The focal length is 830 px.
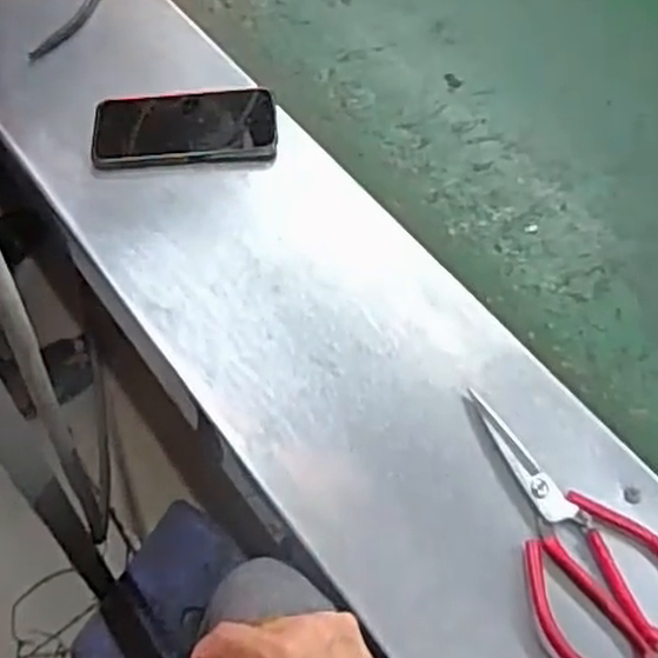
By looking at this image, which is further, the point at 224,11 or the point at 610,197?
the point at 224,11

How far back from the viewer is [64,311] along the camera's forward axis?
1517mm

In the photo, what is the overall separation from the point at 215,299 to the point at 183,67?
0.270 meters

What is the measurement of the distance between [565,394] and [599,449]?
0.146 ft

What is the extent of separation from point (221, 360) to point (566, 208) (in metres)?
0.356

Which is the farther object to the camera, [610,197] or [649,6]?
[649,6]

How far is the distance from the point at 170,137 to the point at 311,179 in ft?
0.455

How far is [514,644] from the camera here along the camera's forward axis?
0.593m

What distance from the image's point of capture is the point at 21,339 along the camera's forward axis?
0.560 m

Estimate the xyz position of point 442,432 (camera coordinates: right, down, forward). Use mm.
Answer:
(82, 72, 646)

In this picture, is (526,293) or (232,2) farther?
(232,2)

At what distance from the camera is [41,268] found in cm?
152.3

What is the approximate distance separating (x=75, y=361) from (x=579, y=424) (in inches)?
40.96

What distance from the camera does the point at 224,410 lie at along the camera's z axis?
64.4cm

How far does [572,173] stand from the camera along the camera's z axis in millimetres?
803

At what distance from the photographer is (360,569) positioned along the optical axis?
0.609 metres

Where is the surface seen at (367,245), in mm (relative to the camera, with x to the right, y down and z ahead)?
(33, -74, 716)

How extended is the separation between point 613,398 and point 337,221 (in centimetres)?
26.5

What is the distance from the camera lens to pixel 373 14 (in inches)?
35.32

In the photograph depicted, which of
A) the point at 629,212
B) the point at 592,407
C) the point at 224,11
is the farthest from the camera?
the point at 224,11

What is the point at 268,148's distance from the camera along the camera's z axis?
0.764 m

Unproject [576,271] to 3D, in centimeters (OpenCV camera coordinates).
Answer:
(21.7, -5.5, 75.0)

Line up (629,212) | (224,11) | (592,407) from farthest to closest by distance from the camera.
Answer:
(224,11) → (629,212) → (592,407)
